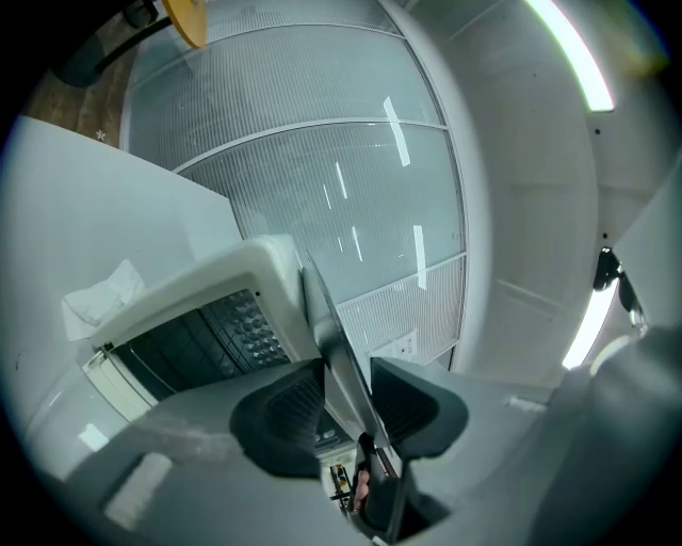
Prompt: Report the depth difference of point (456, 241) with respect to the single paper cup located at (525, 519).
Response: single paper cup not found

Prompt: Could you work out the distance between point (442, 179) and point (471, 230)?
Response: about 566 millimetres

